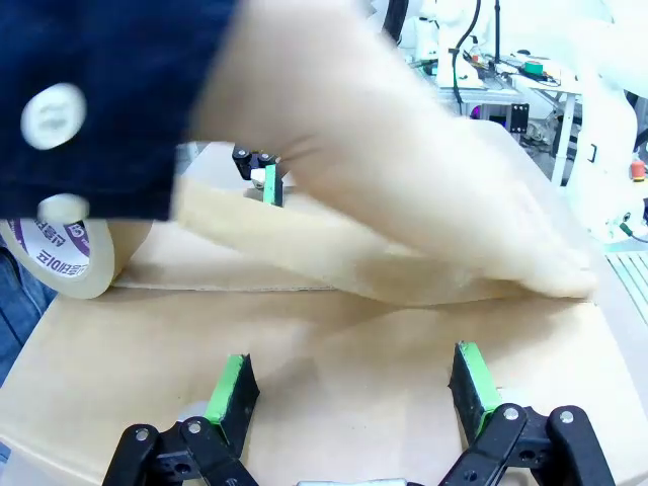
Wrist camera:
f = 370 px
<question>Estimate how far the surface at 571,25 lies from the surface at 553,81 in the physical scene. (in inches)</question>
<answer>44.9 in</answer>
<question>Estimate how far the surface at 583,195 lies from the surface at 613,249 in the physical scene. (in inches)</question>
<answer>4.5 in</answer>
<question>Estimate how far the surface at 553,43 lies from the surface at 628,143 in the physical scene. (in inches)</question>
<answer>104.4 in</answer>
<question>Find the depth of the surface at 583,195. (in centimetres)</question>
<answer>54.7 cm</answer>
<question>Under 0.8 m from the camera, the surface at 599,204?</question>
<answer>yep</answer>
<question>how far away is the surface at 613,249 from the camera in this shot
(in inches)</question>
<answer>20.6 in</answer>
